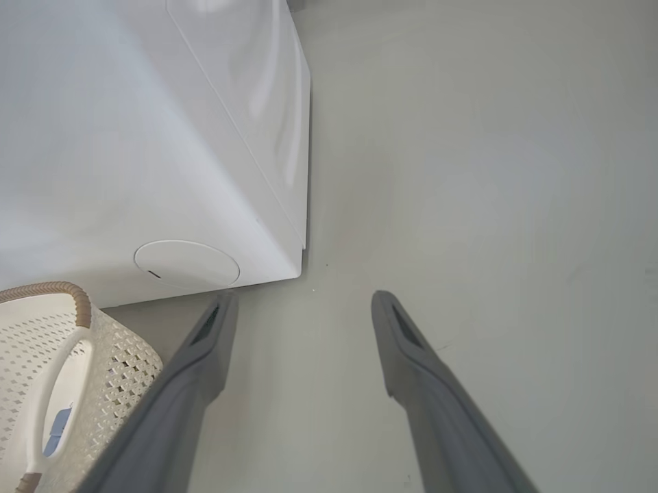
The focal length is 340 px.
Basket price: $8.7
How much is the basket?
It's $8.7.

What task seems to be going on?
It looks like a laundry-related task, though the gripper isn't holding anything between its fingers.

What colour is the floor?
The floor is grey.

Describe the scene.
A white appliance with a round cover near its bottom corner stands on a plain grey floor. A perforated basket with a handle is at the lower left, with something blue visible in it. Two dark grey gripper fingers reach in from the bottom edge.

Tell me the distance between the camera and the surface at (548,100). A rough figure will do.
about 42 centimeters

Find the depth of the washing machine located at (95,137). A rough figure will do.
about 19 centimeters

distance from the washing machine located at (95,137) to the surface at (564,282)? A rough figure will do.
about 38 centimeters

